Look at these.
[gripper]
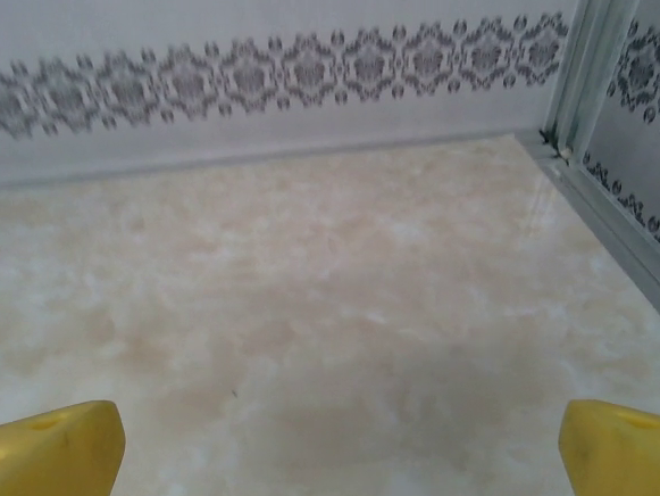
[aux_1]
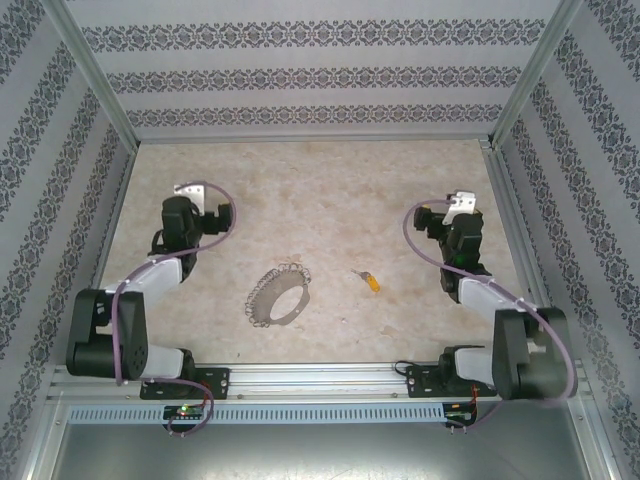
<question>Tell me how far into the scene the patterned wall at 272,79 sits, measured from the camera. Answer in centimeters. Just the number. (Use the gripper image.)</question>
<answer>44.8</answer>
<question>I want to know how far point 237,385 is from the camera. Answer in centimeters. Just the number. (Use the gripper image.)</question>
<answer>26.8</answer>
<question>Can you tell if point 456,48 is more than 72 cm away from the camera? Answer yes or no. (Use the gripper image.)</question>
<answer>No</answer>
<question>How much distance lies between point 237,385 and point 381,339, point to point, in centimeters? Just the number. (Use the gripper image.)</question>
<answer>9.3</answer>
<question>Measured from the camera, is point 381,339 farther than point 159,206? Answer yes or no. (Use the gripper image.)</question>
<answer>No</answer>
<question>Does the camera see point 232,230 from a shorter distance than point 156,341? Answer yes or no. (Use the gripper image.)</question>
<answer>No</answer>
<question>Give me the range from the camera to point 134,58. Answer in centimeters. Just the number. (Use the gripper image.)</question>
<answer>42.3</answer>
